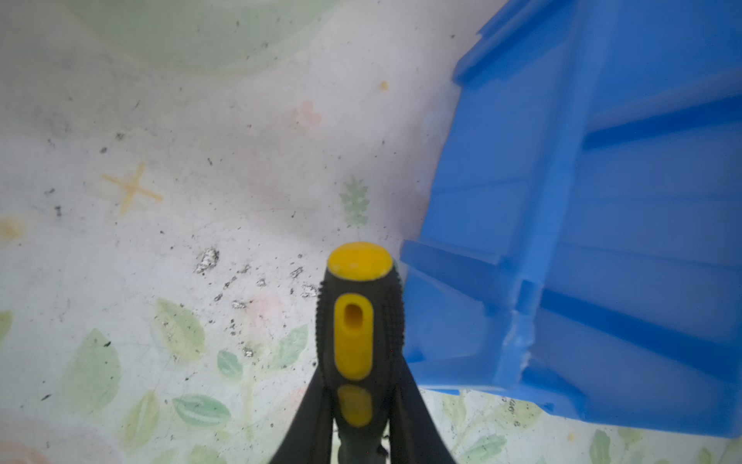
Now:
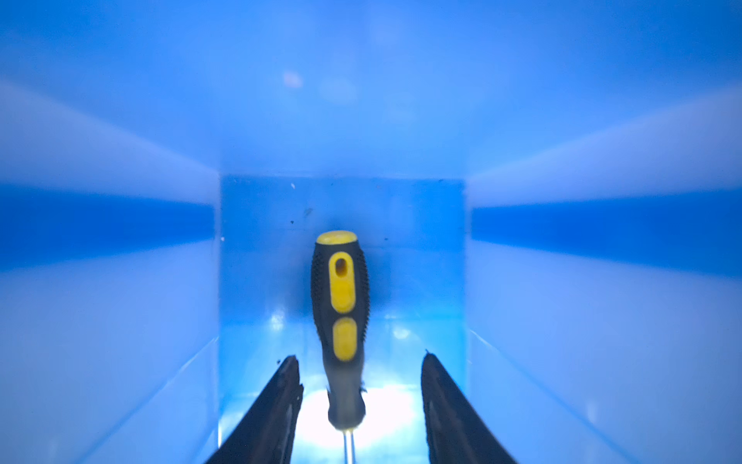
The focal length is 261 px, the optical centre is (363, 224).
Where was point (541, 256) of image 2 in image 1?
[655, 139]
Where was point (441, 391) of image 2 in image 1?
on the gripper
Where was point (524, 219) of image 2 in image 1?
[645, 125]
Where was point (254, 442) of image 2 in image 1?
on the gripper
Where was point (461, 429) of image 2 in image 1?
on the gripper
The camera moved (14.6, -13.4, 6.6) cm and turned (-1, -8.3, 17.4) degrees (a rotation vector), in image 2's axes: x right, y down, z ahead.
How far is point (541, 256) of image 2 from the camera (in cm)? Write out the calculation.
In image 1: (655, 139)
Lens distortion: small
With the camera's turn undone = (655, 139) rotated by (1, 8.3, -17.4) degrees = (709, 9)
Disparity in y = 9 - 256 = -247 px
Pixels from centre = 9 - 224 = -215 px
Depth = (focal length · move down - pixels from centre · move ahead) / disparity = (261 · (-13.4) - (-215) · 6.6) / (-247) = (-3497.4 - (-1419)) / (-247) = -2078.4 / (-247) = 8.4 cm
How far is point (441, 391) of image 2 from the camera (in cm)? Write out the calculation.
In image 1: it moves with the camera, so can't triangulate
Depth ≈ 7.5 cm
